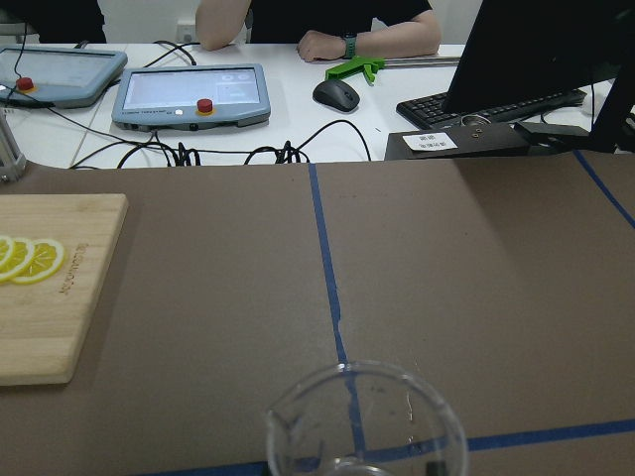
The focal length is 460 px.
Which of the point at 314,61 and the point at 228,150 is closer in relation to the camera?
the point at 228,150

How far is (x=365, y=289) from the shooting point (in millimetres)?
483

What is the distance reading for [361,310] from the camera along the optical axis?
462 mm

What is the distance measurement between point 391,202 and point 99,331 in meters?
0.363

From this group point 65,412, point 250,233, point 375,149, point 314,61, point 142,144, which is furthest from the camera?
point 314,61

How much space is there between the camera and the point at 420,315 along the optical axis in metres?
0.462

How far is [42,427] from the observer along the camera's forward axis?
362mm

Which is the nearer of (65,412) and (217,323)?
(65,412)

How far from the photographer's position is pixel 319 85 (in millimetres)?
976

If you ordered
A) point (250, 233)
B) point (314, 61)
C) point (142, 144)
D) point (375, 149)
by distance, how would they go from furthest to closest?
point (314, 61) > point (375, 149) > point (142, 144) > point (250, 233)

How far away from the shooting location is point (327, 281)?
0.488 metres

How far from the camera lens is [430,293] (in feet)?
1.588

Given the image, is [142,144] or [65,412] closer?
[65,412]

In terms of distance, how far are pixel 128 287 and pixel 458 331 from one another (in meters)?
0.335

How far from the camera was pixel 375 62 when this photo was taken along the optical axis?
1102 mm

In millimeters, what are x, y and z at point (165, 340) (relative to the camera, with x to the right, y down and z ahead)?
(-142, 97, 426)

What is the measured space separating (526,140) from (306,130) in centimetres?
40.8

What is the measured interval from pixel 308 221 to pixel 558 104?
755 millimetres

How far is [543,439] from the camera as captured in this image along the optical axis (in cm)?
37.7

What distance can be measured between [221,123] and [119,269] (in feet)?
1.493

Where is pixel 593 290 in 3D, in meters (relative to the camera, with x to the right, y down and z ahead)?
(0.299, 0.058, 0.498)

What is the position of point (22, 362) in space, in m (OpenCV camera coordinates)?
(-0.249, 0.106, 0.384)

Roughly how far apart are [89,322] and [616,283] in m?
0.551
